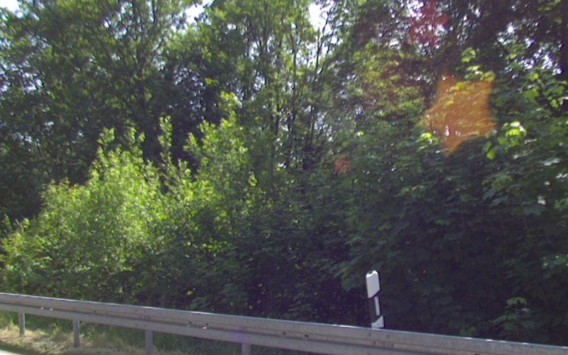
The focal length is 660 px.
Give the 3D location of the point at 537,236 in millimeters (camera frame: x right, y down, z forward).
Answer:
(2880, 658, 7465)

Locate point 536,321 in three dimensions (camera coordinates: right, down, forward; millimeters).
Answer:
(2562, 1422, 6573)

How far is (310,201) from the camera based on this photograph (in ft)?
45.0

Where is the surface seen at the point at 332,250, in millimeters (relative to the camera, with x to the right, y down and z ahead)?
(910, 1325, 12146)

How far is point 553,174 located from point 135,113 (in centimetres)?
2892

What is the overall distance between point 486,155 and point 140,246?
9.10m

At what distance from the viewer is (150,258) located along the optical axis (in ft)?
46.7

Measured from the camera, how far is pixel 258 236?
11689 millimetres

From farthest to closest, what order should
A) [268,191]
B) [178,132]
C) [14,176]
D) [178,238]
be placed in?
1. [14,176]
2. [178,132]
3. [268,191]
4. [178,238]

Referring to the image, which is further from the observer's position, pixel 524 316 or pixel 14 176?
pixel 14 176

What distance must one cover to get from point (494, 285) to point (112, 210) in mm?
11058

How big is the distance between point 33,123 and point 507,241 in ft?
124

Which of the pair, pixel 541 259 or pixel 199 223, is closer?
pixel 541 259

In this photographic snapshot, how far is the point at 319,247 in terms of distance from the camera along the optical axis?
11434mm

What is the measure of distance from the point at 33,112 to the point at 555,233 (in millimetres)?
39381

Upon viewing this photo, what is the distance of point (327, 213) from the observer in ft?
39.9

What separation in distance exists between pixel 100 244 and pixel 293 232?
16.1ft

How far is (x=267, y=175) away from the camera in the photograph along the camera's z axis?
13553mm

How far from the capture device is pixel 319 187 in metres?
12.7

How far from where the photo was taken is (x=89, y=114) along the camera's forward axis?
1324 inches

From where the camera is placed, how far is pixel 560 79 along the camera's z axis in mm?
7775

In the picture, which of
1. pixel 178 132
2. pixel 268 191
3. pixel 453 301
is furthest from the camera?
pixel 178 132

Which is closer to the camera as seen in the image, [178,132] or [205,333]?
[205,333]
